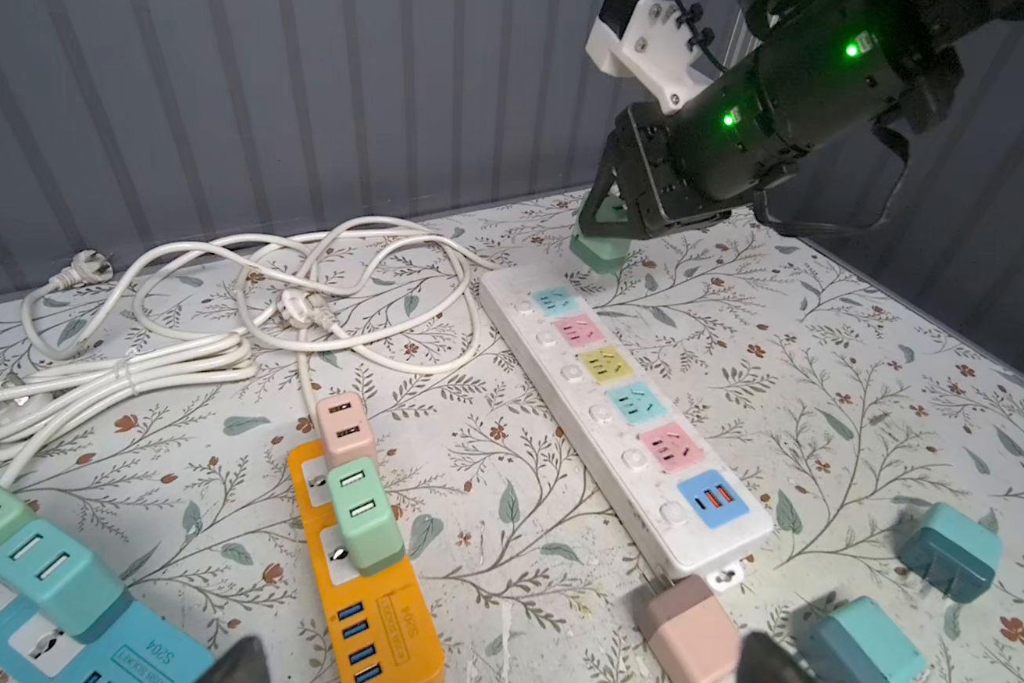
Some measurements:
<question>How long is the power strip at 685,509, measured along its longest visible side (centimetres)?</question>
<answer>~30.4 centimetres</answer>
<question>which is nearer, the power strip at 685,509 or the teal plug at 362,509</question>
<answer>The teal plug</answer>
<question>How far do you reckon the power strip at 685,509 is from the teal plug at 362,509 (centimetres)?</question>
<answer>~19.6 centimetres</answer>
